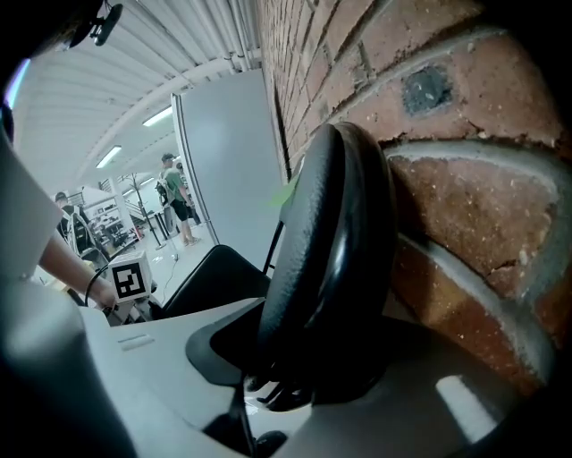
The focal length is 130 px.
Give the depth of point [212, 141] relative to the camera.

56.5 centimeters

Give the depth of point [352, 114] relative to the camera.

10.6 centimeters

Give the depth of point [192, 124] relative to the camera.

51.1 centimeters

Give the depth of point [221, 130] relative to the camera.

54.5 centimeters

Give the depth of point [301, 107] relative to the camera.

25.2 centimeters

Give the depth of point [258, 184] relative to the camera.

67.7 centimeters

